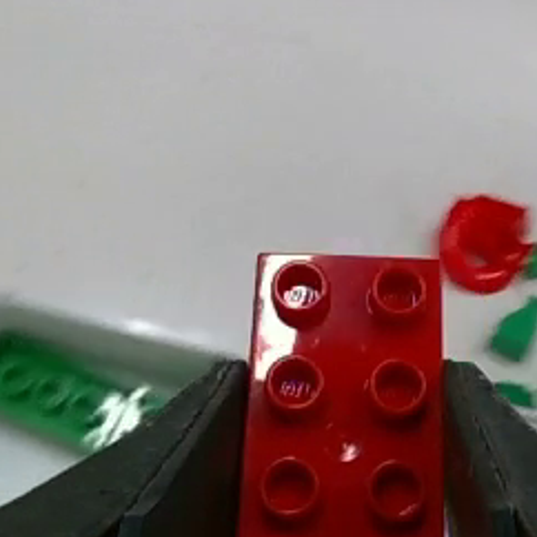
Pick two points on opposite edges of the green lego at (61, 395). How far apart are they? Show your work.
Real size ~ 3.1 cm
Edges: (46, 435), (74, 365)
Size in the image = sqrt((74 - 46)**2 + (435 - 365)**2) = 75 px
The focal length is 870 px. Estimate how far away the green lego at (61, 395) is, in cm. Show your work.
Depth = focal length * real size / size in the image = 870 * 3.1 / 75 = 36.0 cm
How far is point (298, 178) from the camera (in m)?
0.47
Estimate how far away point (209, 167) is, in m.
0.47
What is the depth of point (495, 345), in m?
0.43
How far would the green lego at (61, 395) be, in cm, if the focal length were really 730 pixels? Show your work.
Depth = focal length * real size / size in the image = 730 * 3.1 / 75 = 30.2 cm
